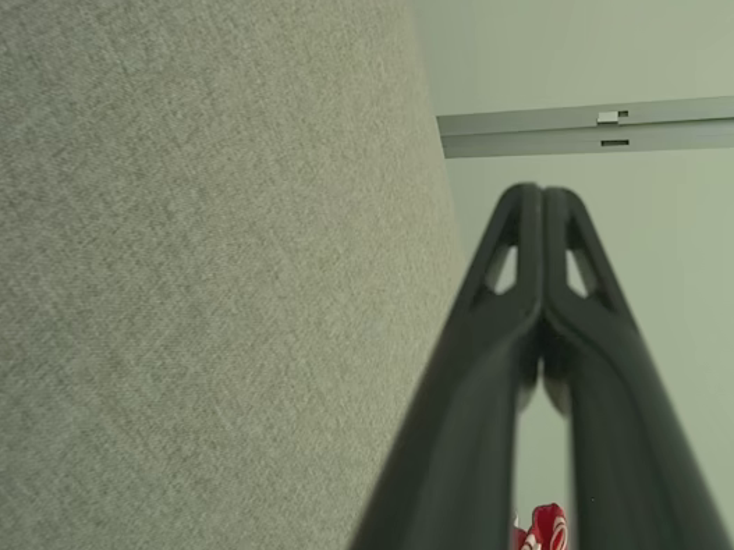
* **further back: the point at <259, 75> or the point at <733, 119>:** the point at <733, 119>
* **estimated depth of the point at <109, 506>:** 0.19 meters
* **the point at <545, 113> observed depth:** 0.73 meters
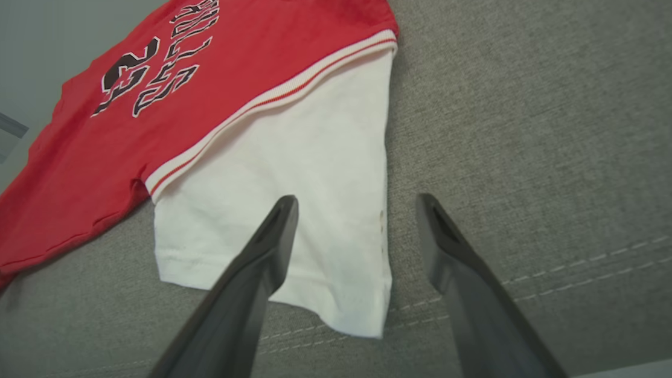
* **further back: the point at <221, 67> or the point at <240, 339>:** the point at <221, 67>
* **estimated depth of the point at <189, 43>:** 0.23 meters
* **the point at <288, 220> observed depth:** 0.10 meters
